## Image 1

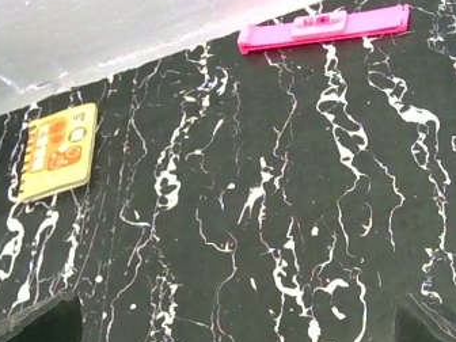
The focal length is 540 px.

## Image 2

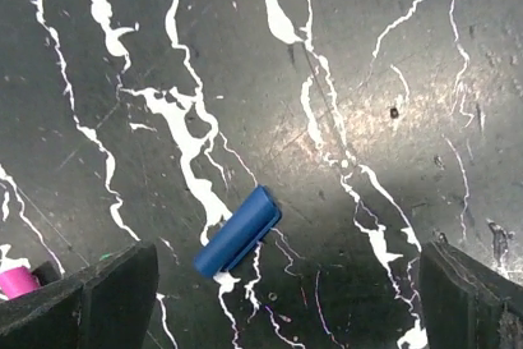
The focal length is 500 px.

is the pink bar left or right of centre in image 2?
Left.
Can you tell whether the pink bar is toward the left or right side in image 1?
Right.
